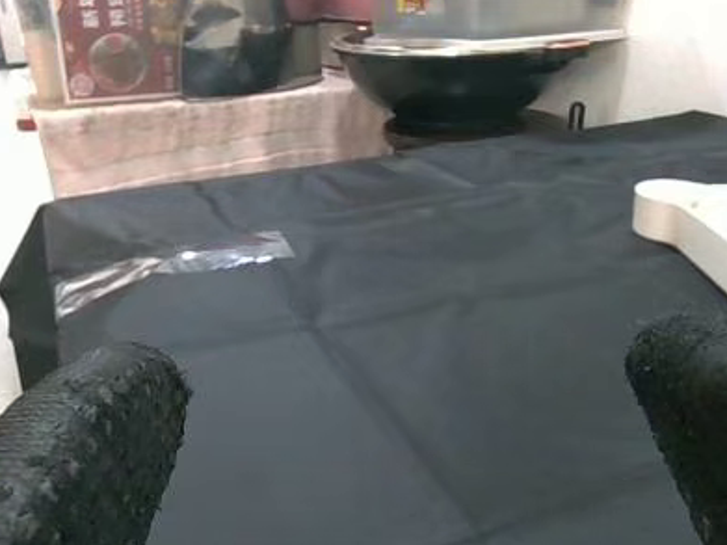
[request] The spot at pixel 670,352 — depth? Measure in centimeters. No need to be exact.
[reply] It's roughly 9cm from the lens.
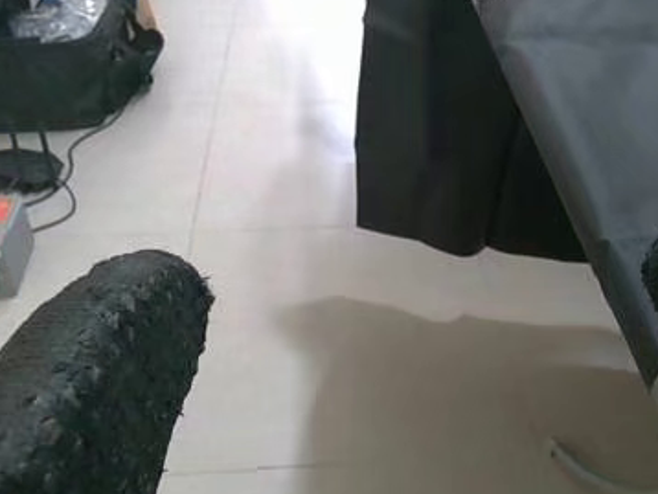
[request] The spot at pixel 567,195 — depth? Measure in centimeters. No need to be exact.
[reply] It's roughly 34cm from the lens.
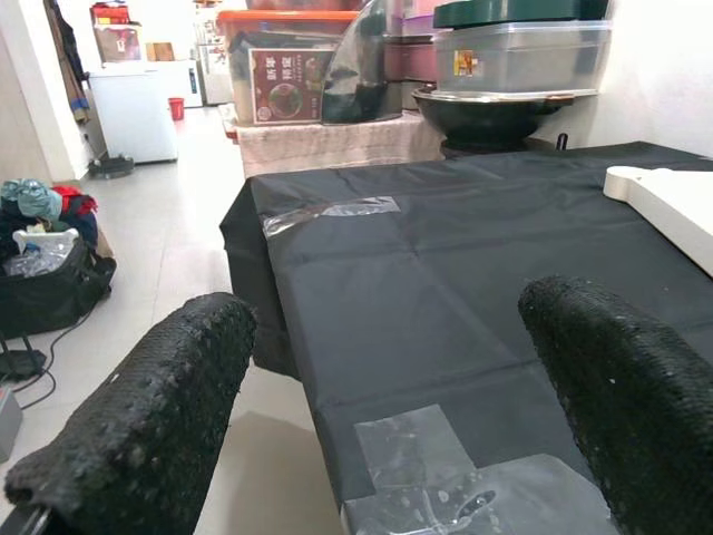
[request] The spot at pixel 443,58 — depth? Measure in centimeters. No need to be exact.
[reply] It's roughly 111cm from the lens.
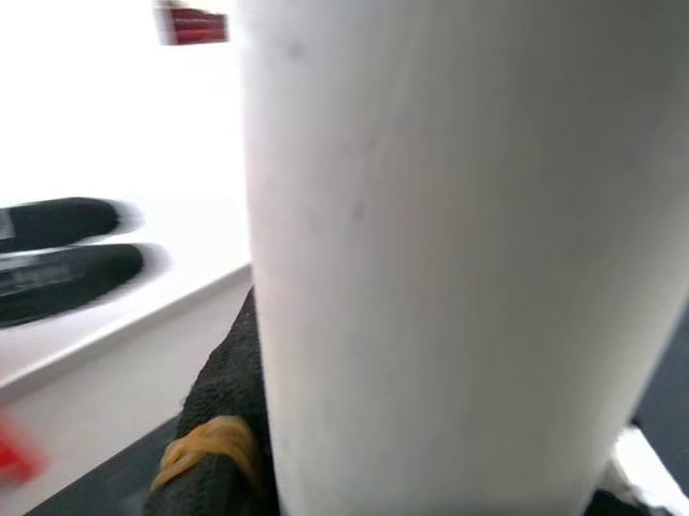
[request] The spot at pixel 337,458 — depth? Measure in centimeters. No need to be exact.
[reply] It's roughly 6cm from the lens.
